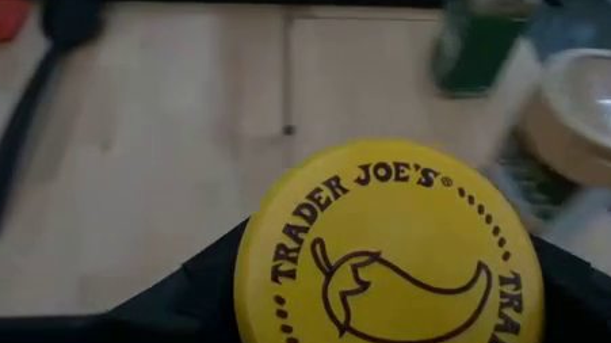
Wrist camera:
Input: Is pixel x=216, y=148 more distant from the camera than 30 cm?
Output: yes
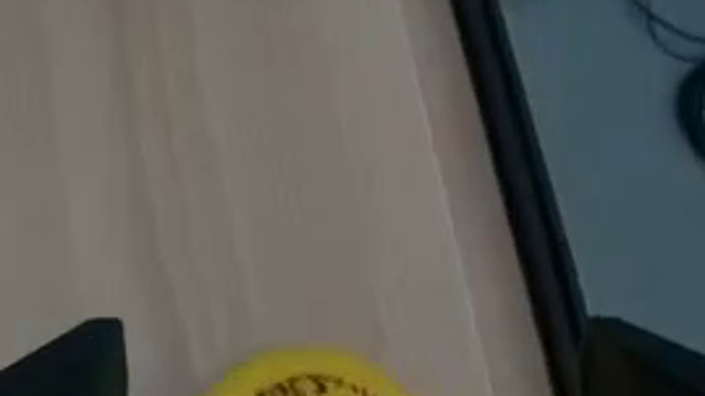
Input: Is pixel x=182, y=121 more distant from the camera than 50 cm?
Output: no
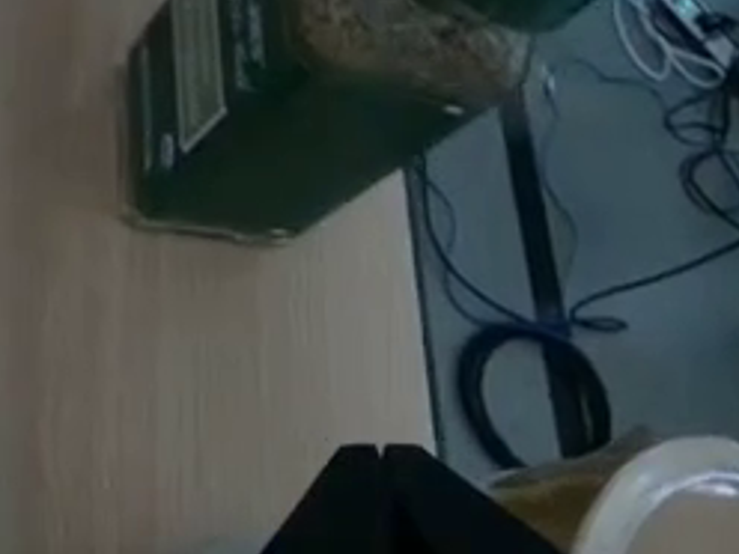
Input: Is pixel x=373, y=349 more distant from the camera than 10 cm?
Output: yes
